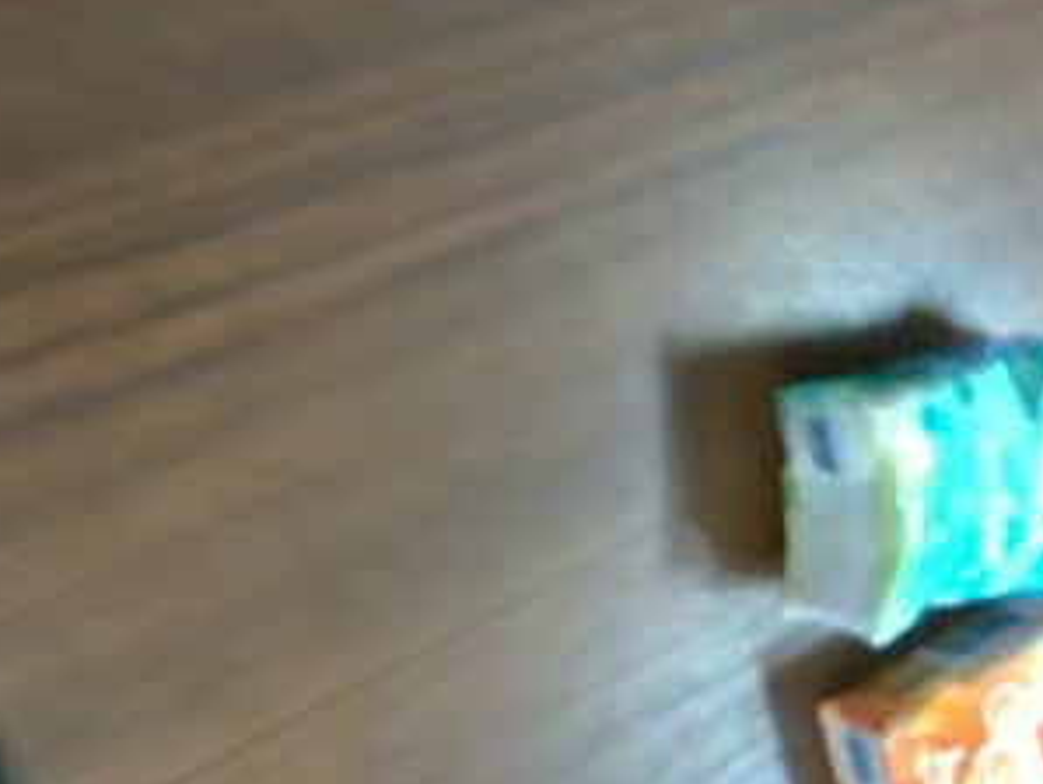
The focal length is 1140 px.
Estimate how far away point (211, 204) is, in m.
0.19
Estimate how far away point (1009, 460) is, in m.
0.24
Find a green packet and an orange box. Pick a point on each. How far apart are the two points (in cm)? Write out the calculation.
Green packet: at (946, 446), depth: about 22.8 cm
Orange box: at (967, 740), depth: about 25.1 cm
Gap across the image: about 6.7 cm
Depth gap = 25.1 - 22.8 = 2.3 cm
Distance = sqrt(gap across the image^2 + depth gap^2) = sqrt(6.7^2 + 2.3^2) = 7.1 cm
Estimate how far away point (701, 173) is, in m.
0.23
